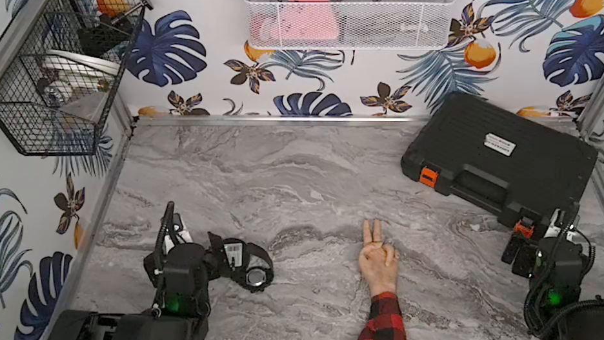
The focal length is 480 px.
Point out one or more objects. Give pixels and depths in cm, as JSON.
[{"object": "pink triangle item", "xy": [310, 8], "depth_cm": 93.8}, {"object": "black wire basket", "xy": [46, 85], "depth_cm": 85.4}, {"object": "black plastic tool case", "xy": [525, 170], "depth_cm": 105.9}]
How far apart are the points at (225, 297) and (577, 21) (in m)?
0.949
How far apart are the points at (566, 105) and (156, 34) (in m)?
1.035
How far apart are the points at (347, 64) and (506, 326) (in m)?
0.667
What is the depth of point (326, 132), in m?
1.224
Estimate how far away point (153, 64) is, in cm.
115.5
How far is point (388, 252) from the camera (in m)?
0.959
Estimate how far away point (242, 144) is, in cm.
119.8
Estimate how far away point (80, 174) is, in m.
1.069
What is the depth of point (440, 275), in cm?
97.5
